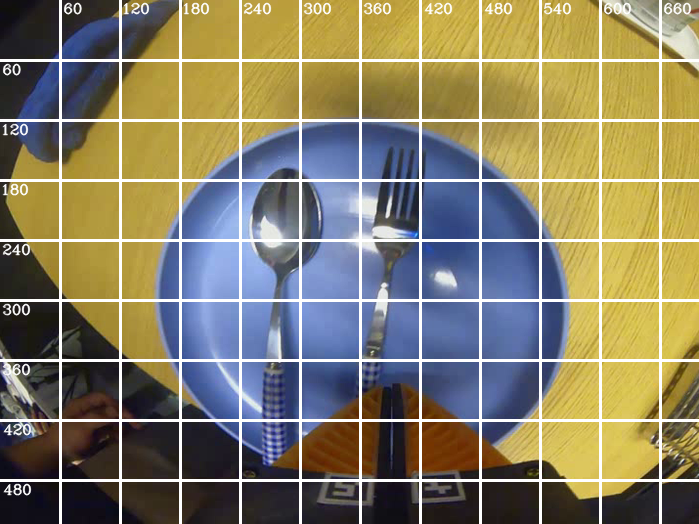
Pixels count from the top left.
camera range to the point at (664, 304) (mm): 127
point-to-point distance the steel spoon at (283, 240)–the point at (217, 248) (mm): 42
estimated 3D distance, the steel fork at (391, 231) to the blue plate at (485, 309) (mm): 65
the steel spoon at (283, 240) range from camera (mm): 161
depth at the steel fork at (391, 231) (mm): 152
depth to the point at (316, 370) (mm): 167
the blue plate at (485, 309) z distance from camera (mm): 147
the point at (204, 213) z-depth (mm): 158
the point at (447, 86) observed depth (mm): 150
